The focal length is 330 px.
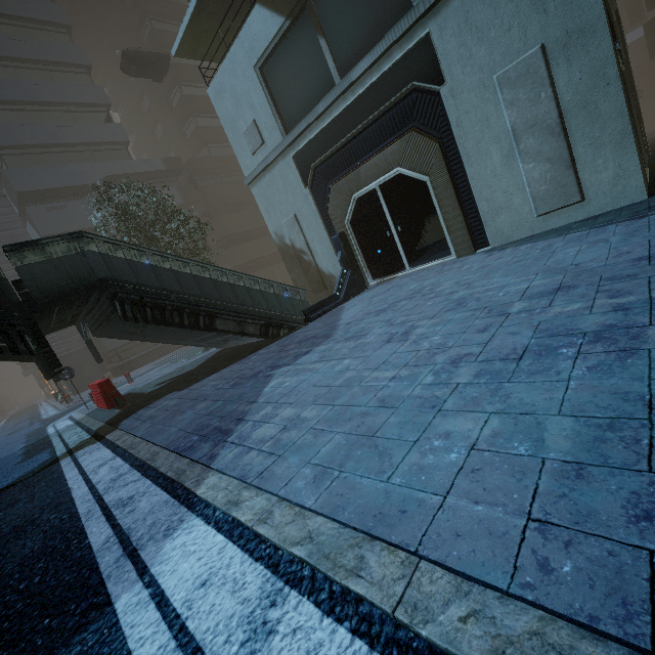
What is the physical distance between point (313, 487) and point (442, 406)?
1215mm

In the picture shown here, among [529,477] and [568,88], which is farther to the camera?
[568,88]

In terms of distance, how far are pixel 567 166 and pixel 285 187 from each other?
9.55 metres

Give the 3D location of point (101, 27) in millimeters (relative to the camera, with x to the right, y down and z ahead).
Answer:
(-23794, -31672, 34531)

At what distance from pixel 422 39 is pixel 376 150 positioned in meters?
2.81

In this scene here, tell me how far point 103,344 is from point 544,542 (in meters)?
27.6

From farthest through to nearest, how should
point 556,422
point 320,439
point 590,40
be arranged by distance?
1. point 590,40
2. point 320,439
3. point 556,422

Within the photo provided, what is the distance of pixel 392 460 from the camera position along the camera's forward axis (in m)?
2.34

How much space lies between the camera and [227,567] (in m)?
2.11

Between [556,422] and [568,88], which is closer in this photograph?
[556,422]

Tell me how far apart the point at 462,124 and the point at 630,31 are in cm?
9029

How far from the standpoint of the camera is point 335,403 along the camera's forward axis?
144 inches

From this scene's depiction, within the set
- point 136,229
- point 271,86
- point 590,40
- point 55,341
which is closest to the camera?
point 590,40

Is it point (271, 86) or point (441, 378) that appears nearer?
point (441, 378)

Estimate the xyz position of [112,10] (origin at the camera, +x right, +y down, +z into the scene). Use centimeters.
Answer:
(-2154, -3168, 3275)

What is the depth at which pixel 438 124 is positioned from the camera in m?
8.94

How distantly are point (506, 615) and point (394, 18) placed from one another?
12.0 metres

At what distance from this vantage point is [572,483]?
5.26ft

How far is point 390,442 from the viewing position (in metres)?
2.54

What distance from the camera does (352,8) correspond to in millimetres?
9258

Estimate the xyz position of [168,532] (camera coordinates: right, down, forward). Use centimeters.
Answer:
(-133, 171, 273)

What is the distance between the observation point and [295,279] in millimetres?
15359

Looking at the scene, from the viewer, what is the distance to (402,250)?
11234mm
